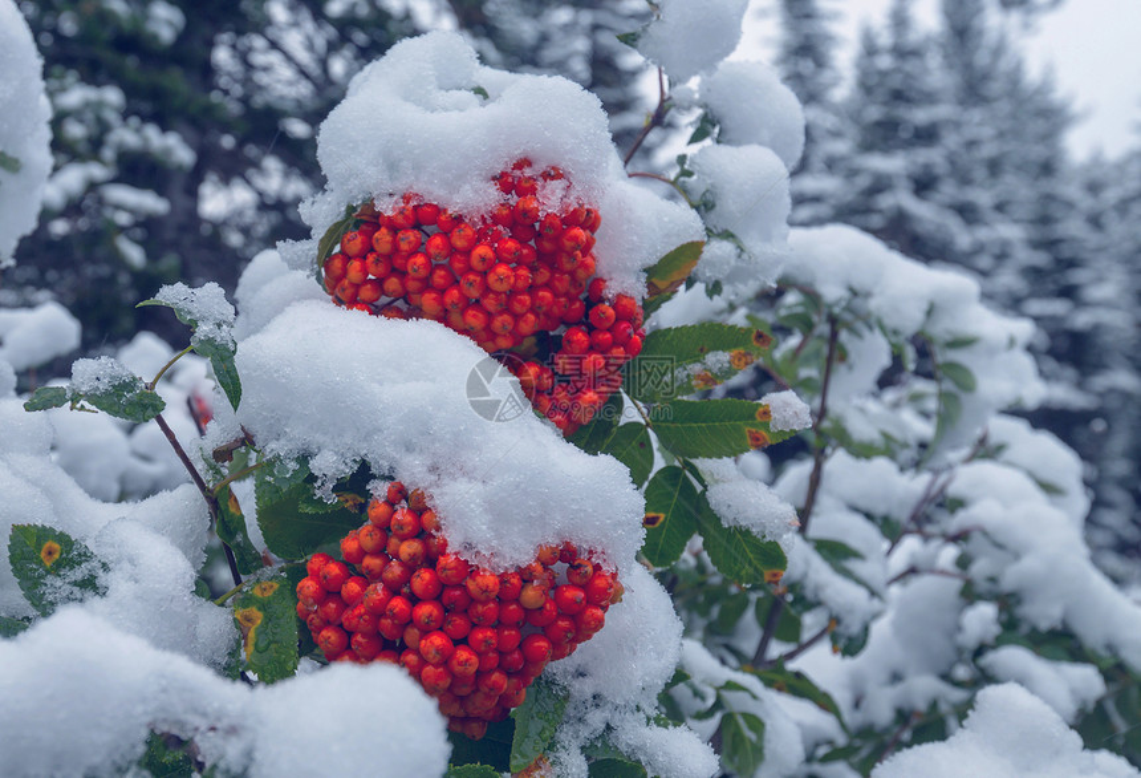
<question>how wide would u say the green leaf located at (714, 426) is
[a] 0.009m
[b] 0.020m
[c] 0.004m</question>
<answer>b</answer>
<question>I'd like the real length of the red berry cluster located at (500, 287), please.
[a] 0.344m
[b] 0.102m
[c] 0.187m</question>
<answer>b</answer>
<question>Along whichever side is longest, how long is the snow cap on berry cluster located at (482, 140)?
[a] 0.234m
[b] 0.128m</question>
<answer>b</answer>
